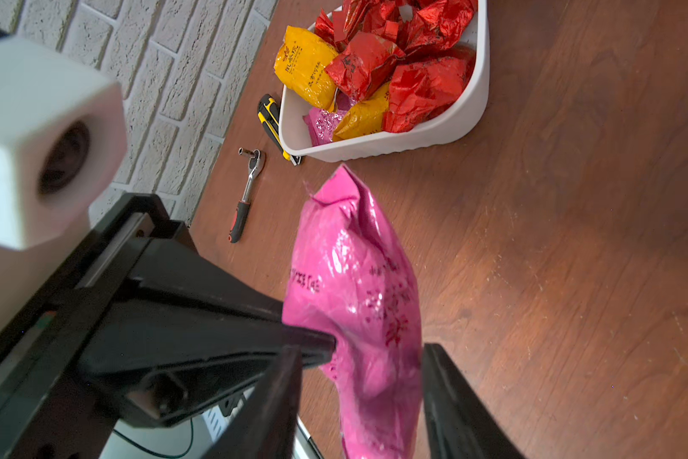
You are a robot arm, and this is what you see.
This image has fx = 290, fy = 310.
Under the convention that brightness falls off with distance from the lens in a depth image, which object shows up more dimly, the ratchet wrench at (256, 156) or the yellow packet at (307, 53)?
The ratchet wrench
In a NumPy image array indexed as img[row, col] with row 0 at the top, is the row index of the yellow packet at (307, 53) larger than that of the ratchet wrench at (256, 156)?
No
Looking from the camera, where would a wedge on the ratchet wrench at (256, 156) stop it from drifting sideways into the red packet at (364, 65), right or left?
Right
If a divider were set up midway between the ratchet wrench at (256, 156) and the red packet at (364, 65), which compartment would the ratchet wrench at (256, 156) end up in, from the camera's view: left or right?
Left
